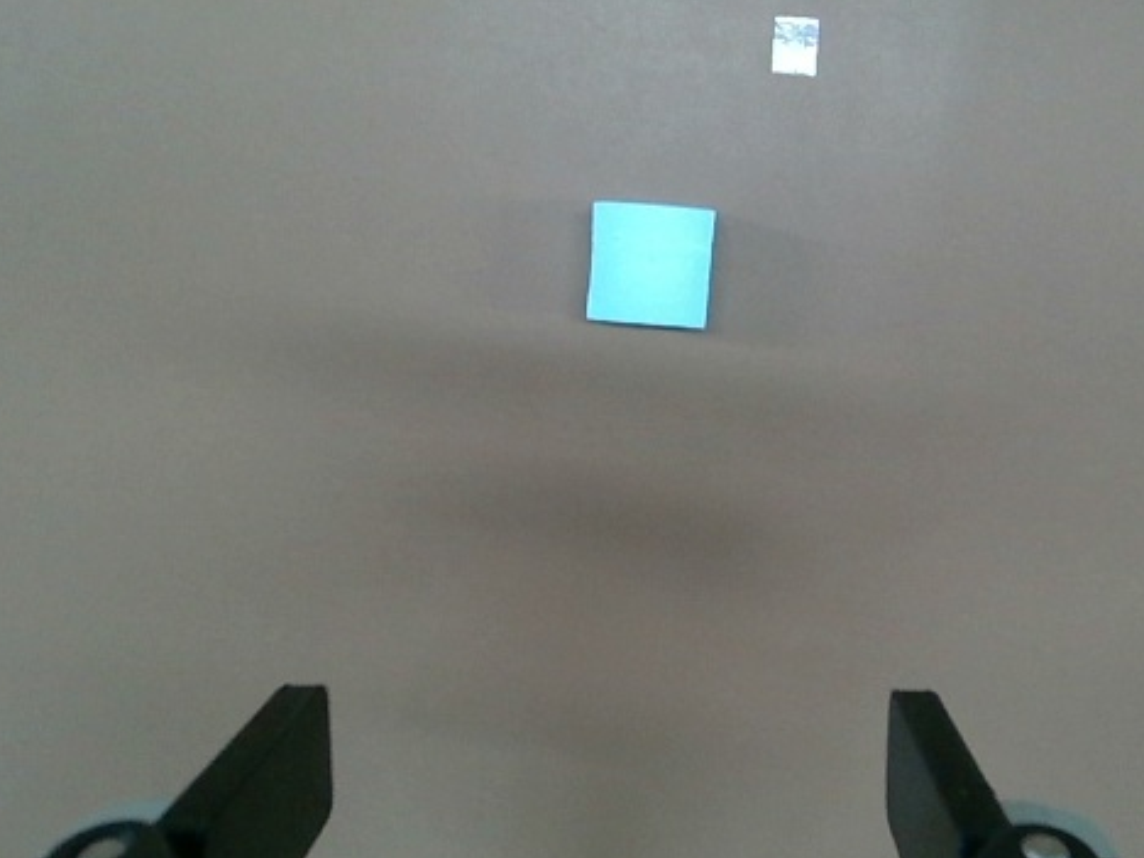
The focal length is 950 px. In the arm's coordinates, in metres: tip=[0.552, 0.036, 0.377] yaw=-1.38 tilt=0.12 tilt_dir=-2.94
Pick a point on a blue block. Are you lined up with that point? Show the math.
Blue block: at (651, 265)
Going straight down, the gripper lands at: (653, 318)
Error right in the picture ~ 0.001 m
Error up in the picture ~ 0.036 m
Picture right, in the arm's axes = (cos(yaw), sin(yaw)) = (cos(-1.38), sin(-1.38)) = (0.190, -0.982)
Picture up, in the arm's axes = (-sin(yaw), cos(yaw)) = (0.982, 0.190)
Move = error right * picture right + error up * picture up = 0.001 * (0.190, -0.982) + 0.036 * (0.982, 0.190) = (0.036, 0.006) m
New position = tip + move = (0.552, 0.036) + (0.036, 0.006) = (0.588, 0.042) m
Distance to move = sqrt(0.036**2 + 0.006**2) = 0.036 m
Lined up (within 0.02 m)? 0.036 >= 0.02, so no
